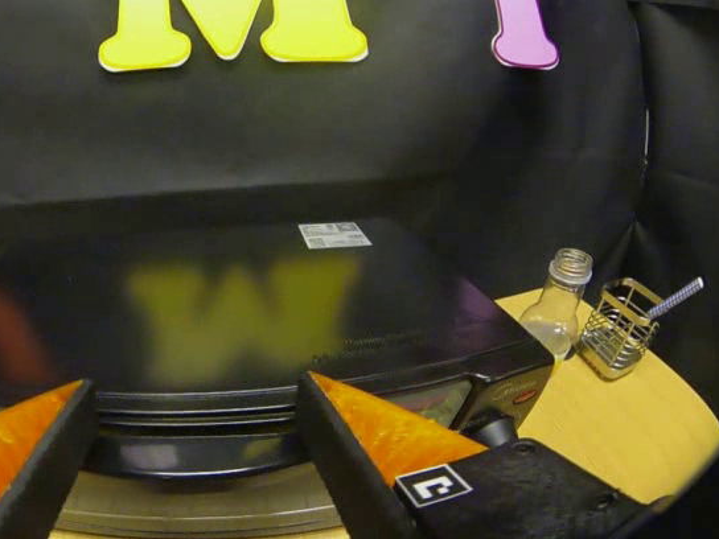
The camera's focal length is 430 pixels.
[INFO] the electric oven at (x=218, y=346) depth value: 16.8cm
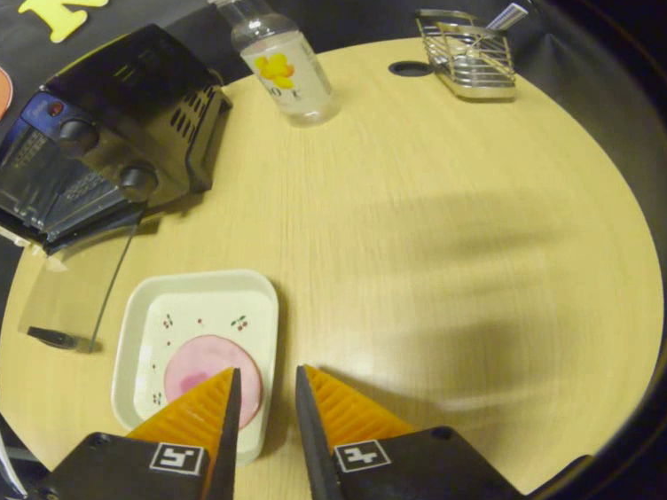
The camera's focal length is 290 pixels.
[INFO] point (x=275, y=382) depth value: 15.0cm
